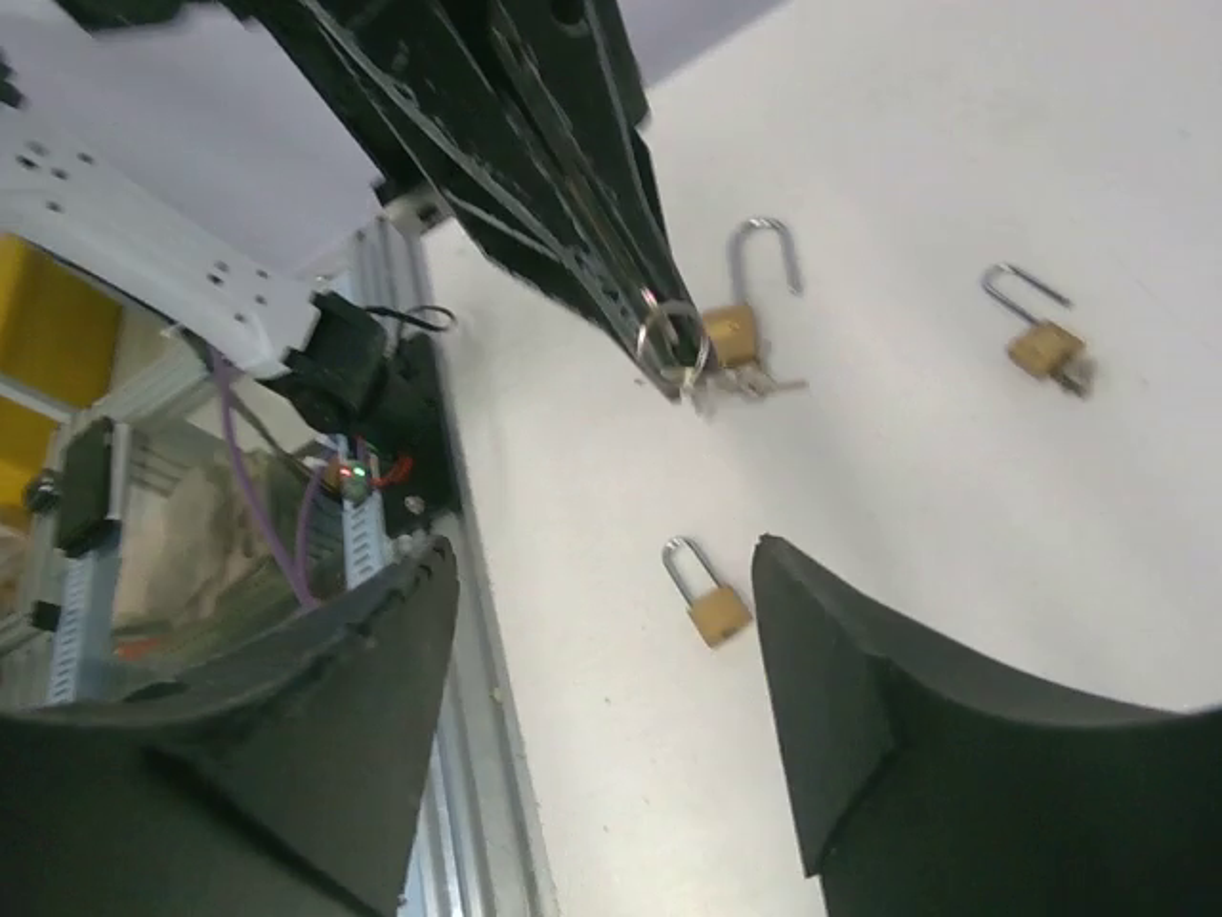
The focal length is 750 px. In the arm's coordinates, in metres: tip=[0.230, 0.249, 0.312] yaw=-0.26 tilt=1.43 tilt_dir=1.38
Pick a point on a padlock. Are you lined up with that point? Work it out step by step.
Padlock: at (718, 612)
Where the gripper would land if lowered straight down: (869, 758)
Error right in the image ~ -0.069 m
Error up in the image ~ 0.084 m
Image right, in the arm's axes = (cos(yaw), sin(yaw)) = (cos(-0.26), sin(-0.26)) = (0.966, -0.257)
Image up, in the arm's axes = (-sin(yaw), cos(yaw)) = (0.257, 0.966)
Move = error right * image right + error up * image up = -0.069 * (0.966, -0.257) + 0.084 * (0.257, 0.966) = (-0.045, 0.099) m
New position = tip + move = (0.230, 0.249) + (-0.045, 0.099) = (0.185, 0.348) m
Length of the move = sqrt((-0.045)**2 + 0.099**2) = 0.109 m
Lined up (within 0.02 m)? 0.109 >= 0.02, so no
